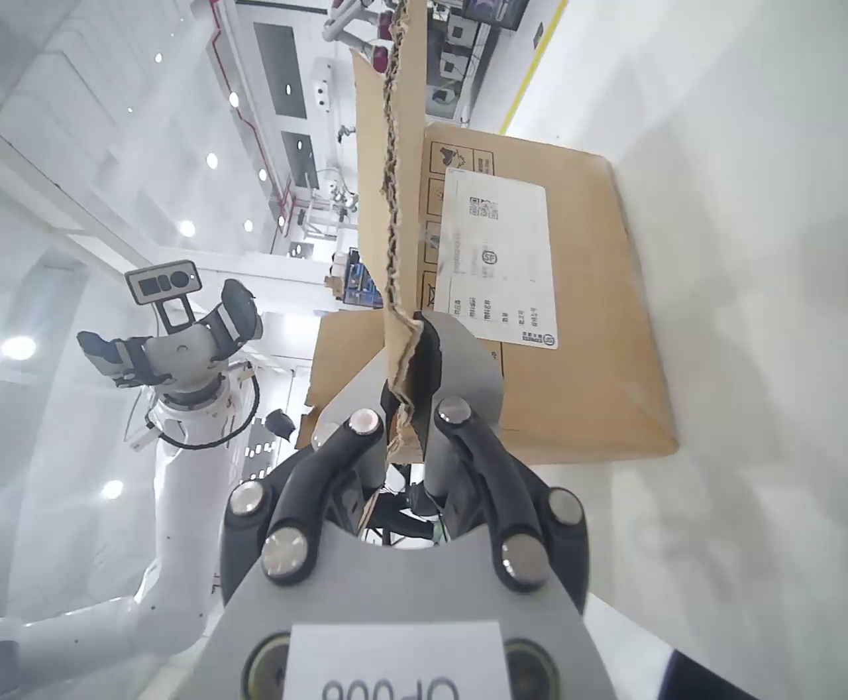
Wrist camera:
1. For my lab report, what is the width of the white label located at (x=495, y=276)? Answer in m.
approximately 0.072 metres
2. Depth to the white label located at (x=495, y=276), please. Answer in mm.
approximately 189 millimetres
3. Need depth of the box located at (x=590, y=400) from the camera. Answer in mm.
approximately 168 millimetres
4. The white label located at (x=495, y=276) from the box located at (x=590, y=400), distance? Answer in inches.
approximately 3.4 inches
